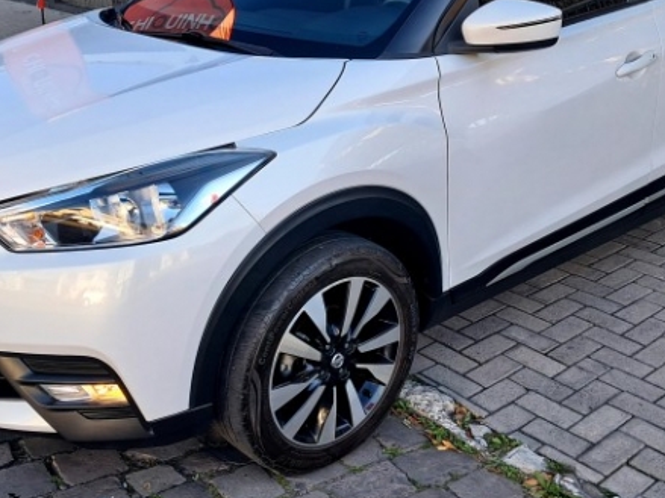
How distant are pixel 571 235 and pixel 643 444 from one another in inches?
34.5

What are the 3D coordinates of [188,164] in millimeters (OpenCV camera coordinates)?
(-384, -227, 2504)

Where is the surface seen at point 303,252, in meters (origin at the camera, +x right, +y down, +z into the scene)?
(-0.08, 0.01, 2.74)

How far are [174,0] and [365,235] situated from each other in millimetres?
1409

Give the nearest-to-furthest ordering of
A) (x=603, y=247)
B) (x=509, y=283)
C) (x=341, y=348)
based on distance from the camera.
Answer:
1. (x=341, y=348)
2. (x=509, y=283)
3. (x=603, y=247)

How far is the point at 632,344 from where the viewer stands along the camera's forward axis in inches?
149

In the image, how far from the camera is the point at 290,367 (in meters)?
2.78

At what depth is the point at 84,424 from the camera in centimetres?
257

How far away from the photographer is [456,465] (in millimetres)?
3053

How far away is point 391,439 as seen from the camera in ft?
10.5

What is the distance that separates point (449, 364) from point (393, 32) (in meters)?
1.33

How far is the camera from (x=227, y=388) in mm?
2669

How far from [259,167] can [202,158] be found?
0.52 ft

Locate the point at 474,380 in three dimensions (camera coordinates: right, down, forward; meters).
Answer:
(0.53, 0.49, 3.53)

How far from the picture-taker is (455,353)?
12.2 ft

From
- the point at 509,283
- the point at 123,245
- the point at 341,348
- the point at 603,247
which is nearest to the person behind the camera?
the point at 123,245

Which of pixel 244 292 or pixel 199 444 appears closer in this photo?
pixel 244 292

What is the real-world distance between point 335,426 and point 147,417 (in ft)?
2.11

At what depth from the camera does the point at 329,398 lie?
291 cm

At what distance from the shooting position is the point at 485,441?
3144 mm

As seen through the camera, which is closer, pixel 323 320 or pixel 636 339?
pixel 323 320

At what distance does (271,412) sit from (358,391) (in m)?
0.36

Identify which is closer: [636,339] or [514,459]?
[514,459]
